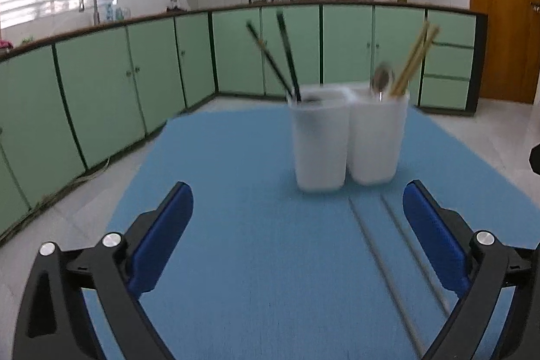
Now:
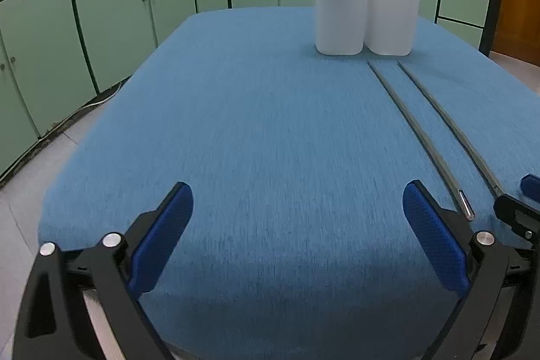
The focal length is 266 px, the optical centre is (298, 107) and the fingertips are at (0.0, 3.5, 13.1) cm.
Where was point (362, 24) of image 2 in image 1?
[343, 159]
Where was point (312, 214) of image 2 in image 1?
out of view
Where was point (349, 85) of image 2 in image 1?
[329, 238]
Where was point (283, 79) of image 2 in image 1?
[263, 236]
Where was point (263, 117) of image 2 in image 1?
[245, 290]
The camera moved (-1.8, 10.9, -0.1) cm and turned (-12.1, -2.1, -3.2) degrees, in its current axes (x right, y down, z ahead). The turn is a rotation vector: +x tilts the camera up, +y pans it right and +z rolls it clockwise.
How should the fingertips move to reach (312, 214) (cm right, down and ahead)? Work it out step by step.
Match in image 1: out of view, so can't triangulate
Depth by eye: about 14.9 cm
Right of the camera: about 0.9 cm
Down from the camera: about 6.4 cm
From the fingertips = (right, down, depth) - fingertips = (0.9, 6.4, 14.9) - (0.0, 3.5, 13.1) = (0.9, 2.9, 1.8) cm
Is that point where the fingertips would close? no
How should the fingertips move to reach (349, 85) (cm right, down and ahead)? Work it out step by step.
Match in image 1: (329, 238)
Lens distortion: too large to triangulate
Depth by eye: about 28.0 cm
Right of the camera: about 5.5 cm
Down from the camera: about -2.4 cm
From the fingertips = (right, down, depth) - fingertips = (5.5, -2.4, 28.0) - (0.0, 3.5, 13.1) = (5.5, -5.9, 14.9) cm
Is that point where the fingertips would close? no
